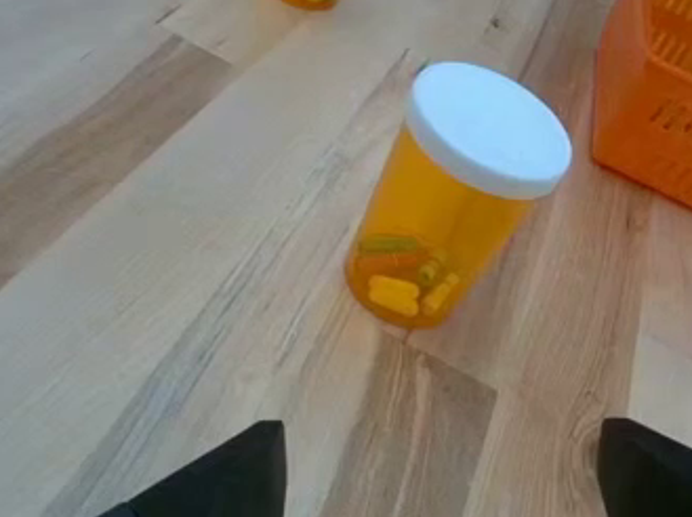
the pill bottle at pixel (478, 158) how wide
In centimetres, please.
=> 3.8
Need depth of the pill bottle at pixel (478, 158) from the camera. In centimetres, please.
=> 16.1
